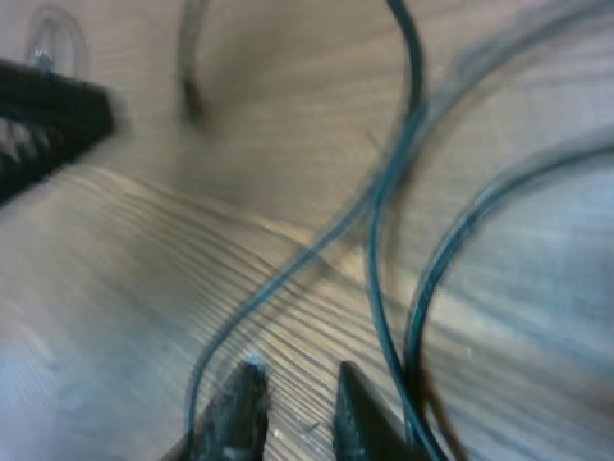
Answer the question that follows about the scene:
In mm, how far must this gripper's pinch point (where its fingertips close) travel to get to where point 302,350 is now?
76

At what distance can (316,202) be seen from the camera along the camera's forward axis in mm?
174

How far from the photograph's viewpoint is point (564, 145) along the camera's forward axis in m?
0.116

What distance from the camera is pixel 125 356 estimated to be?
0.263m

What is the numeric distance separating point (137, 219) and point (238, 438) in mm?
243

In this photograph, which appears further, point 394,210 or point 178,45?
point 178,45

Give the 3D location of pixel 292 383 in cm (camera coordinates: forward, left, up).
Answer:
(17.0, 0.6, -6.3)

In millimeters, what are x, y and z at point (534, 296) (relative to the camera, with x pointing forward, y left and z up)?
(116, -64, -19)

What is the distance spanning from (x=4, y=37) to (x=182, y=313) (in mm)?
694

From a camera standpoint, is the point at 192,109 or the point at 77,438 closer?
the point at 192,109

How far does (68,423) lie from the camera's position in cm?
30.8

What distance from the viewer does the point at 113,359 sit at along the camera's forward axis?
27.5 cm

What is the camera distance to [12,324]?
0.430 meters

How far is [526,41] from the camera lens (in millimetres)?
126

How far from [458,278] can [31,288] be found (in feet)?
1.391

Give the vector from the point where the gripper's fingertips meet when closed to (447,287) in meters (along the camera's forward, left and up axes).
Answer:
(0.038, -0.045, 0.016)

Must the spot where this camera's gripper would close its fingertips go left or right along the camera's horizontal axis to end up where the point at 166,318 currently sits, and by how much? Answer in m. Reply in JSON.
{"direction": "left", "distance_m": 0.080}

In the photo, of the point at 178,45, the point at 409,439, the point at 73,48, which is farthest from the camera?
the point at 73,48

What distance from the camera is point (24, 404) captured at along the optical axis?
0.375 m

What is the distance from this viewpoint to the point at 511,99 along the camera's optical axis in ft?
0.417

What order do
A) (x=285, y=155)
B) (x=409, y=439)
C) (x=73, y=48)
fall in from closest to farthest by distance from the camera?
1. (x=409, y=439)
2. (x=285, y=155)
3. (x=73, y=48)

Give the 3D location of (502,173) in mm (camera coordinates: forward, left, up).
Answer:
(126, -60, 17)

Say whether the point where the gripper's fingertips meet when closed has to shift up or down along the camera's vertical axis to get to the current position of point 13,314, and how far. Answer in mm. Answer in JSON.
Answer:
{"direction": "down", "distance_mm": 54}

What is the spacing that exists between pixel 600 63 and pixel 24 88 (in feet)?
0.527

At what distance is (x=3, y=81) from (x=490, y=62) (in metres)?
0.145

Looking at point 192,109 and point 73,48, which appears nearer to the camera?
point 192,109
